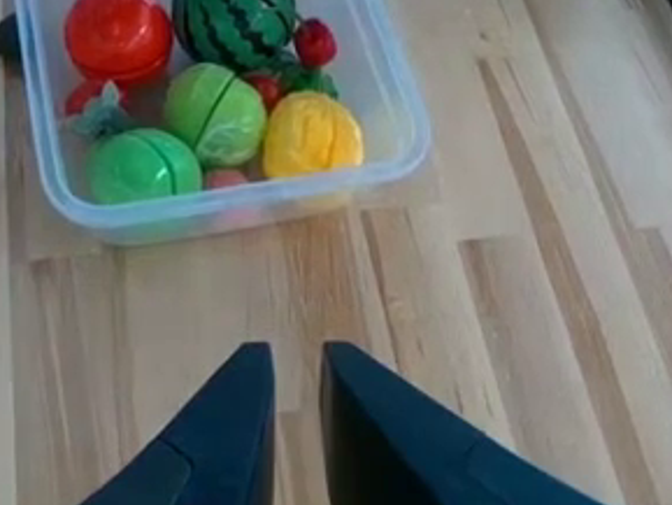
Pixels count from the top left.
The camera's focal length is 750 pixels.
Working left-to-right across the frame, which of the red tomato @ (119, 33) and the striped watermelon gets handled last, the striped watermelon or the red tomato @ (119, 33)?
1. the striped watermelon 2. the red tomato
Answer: 1
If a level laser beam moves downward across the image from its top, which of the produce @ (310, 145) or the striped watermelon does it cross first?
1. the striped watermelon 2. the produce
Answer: 1
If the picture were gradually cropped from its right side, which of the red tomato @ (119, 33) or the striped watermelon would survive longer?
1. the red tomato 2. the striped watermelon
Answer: 1
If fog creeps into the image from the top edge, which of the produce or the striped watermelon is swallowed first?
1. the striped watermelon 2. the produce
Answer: 1
